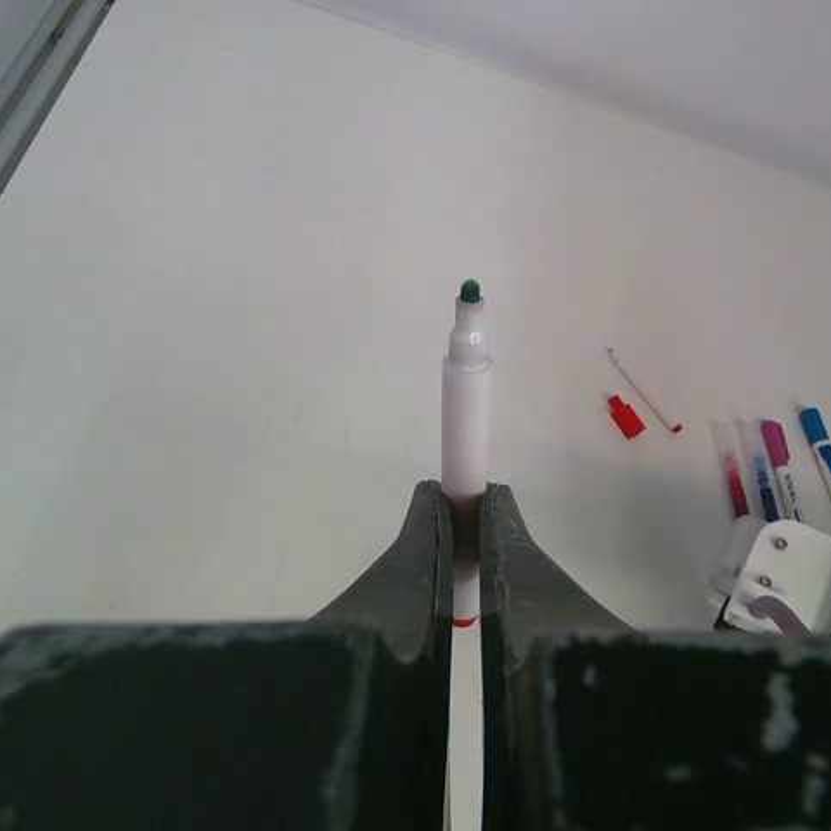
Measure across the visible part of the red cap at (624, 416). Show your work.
True size ≈ 3.4 cm
Endpoints: (611, 399), (638, 435)
Size in the image = √((638 − 611)² + (435 − 399)²) = 45 px
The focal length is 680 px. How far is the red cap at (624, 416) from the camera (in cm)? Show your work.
Distance = focal length × true size ÷ size in the image = 680 × 3.4 ÷ 45 = 51.4 cm
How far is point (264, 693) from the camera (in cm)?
3.3
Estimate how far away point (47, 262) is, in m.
0.428
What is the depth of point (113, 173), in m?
0.475
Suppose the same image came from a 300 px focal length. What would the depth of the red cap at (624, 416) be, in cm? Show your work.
Distance = focal length × true size ÷ size in the image = 300 × 3.4 ÷ 45 = 22.7 cm
